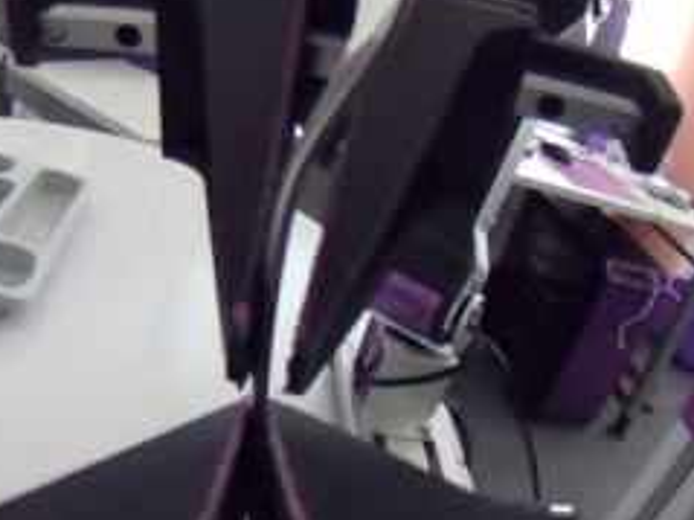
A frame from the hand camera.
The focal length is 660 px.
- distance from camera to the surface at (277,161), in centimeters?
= 9.5
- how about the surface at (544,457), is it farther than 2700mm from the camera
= no
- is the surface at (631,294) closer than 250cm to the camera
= yes
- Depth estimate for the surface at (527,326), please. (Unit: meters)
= 2.036
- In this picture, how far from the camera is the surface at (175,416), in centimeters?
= 48.2
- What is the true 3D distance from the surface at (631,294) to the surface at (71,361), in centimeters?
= 154.7
